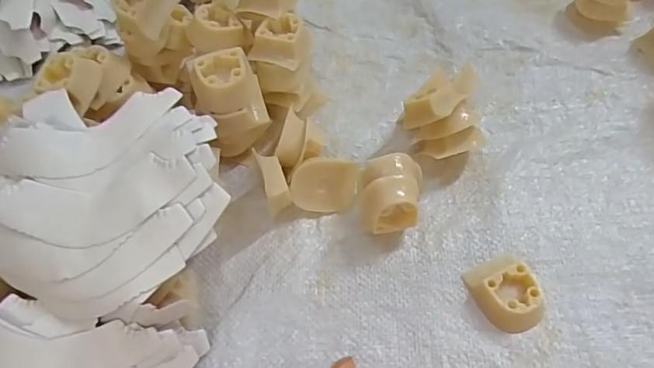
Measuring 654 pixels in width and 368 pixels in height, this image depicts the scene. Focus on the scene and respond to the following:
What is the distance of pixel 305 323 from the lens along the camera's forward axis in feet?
0.980

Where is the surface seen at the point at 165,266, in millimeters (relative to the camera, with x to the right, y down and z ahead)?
(-87, 45, 254)

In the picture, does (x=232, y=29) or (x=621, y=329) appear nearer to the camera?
(x=621, y=329)

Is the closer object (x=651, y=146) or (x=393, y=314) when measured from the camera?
(x=393, y=314)

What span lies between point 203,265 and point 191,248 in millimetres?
69

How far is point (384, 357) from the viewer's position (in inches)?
11.21

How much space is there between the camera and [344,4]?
45.7cm

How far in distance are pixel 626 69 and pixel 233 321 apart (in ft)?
1.209

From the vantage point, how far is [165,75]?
37.9cm

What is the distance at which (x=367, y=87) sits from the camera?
402mm

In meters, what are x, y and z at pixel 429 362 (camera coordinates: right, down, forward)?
(0.061, 0.107, 0.282)

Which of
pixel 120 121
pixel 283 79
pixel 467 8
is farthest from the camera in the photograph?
pixel 467 8

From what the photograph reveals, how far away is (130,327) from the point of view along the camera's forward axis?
0.835 ft

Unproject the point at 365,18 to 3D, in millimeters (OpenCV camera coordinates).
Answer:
(37, -158, 446)

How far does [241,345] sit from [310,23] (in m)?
0.297

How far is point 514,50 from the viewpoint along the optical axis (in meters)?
0.398

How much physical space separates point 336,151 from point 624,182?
0.209 meters

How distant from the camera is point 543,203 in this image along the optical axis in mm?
332

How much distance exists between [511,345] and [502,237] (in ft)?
0.235

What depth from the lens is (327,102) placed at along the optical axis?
0.395m

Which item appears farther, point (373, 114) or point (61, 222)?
point (373, 114)

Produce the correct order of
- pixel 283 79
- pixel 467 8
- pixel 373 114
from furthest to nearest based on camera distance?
pixel 467 8 > pixel 373 114 > pixel 283 79

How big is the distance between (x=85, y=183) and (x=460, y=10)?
342mm
